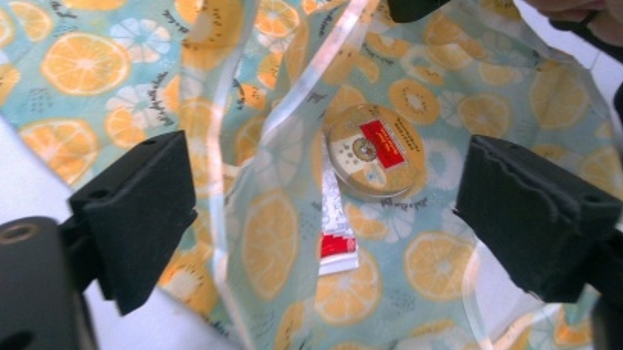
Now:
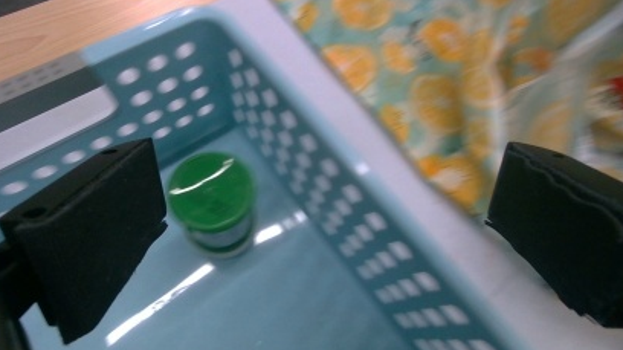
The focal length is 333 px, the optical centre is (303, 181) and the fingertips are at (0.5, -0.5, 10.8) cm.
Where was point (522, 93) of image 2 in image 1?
[238, 179]
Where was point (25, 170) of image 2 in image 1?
out of view
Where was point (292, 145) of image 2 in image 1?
out of view
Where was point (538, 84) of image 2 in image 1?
[247, 170]
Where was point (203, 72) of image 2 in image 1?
out of view
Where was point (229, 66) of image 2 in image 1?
out of view
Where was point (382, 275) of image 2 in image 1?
out of view
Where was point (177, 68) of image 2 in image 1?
out of view
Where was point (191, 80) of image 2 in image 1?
out of view
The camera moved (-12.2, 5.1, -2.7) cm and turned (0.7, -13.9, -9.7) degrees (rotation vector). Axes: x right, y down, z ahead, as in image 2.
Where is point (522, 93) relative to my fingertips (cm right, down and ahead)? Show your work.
In image 1: (238, 179)
Lens distortion: small
With the camera's turn undone = (238, 179) rotated by (-0.7, 13.9, 9.7) degrees = (320, 179)
Parallax in x = 320 - 522 = -202 px
Pixels from centre = 320 - 303 = 17 px
Depth = (focal length * move right - pixels from centre * move ahead) / parallax = (333 * (-12.2) - 17 * (-2.7)) / (-202) = (-4062.6 - (-45.9)) / (-202) = -4016.7 / (-202) = 19.9 cm
Right of the camera ≈ 13.3 cm
Down from the camera ≈ -5.3 cm
Offset = (right, down, depth) - fingertips = (13.3, -5.3, 19.9) - (0.5, -0.5, 10.8) = (12.8, -4.8, 9.1) cm
Would closing now pinch that exact spot? no
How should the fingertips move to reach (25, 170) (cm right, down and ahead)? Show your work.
In image 1: out of view, so can't triangulate
Estimated depth ≈ 16.0 cm
Right of the camera ≈ -13.6 cm
Down from the camera ≈ -0.6 cm
Offset = (right, down, depth) - fingertips = (-13.6, -0.6, 16.0) - (0.5, -0.5, 10.8) = (-14.1, -0.1, 5.2) cm
Would closing now pinch that exact spot? no
